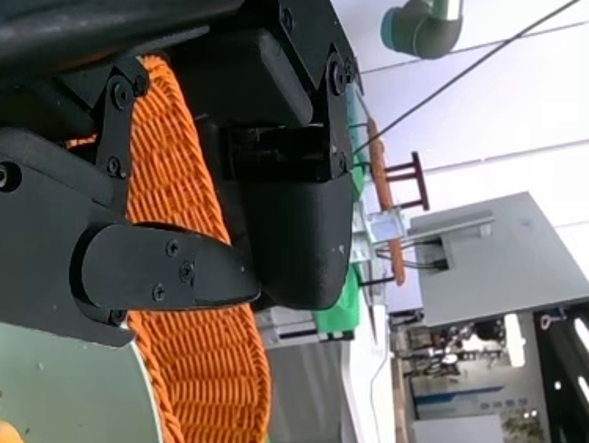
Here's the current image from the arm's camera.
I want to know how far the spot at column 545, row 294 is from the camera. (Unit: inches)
Looks like 52.9 in.

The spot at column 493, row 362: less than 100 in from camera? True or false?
false

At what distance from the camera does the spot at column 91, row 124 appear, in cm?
Roughly 12.5 cm.

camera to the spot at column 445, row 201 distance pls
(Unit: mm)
2266 mm or so.

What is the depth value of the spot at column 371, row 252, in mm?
Close to 1072 mm.

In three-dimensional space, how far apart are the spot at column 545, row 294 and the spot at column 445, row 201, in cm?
Best guess: 94.9 cm.

